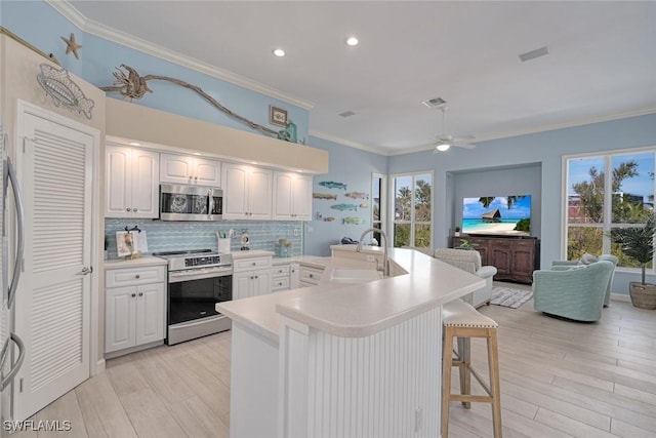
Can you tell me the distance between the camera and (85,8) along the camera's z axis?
2.78 meters

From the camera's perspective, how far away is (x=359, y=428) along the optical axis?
1250 millimetres

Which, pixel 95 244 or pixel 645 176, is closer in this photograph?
pixel 95 244

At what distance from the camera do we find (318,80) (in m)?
4.11

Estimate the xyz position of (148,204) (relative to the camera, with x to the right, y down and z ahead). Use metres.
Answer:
(-1.93, -0.15, 3.32)

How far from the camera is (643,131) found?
200 inches

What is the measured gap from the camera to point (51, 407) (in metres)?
2.21

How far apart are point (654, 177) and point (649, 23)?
345cm

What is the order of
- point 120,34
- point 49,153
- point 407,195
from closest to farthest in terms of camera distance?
point 49,153 < point 120,34 < point 407,195

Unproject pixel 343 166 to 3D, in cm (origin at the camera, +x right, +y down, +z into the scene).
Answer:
(37, -123, 732)

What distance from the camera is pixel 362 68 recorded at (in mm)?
3752

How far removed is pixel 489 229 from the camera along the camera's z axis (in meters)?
7.34

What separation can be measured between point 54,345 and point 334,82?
3941 millimetres

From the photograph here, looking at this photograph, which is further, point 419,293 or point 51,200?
point 51,200

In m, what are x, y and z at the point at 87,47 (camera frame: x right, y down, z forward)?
(-2.33, -1.66, 3.01)

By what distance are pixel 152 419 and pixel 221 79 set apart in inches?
144

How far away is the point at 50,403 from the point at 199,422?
1.16 meters

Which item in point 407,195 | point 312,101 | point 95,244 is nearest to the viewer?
point 95,244

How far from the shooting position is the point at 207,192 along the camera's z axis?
3.78 metres

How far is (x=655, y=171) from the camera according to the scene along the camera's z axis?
505cm

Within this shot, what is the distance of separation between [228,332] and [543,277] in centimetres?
435

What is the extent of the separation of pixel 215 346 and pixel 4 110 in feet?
8.48

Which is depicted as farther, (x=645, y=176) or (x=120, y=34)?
(x=645, y=176)
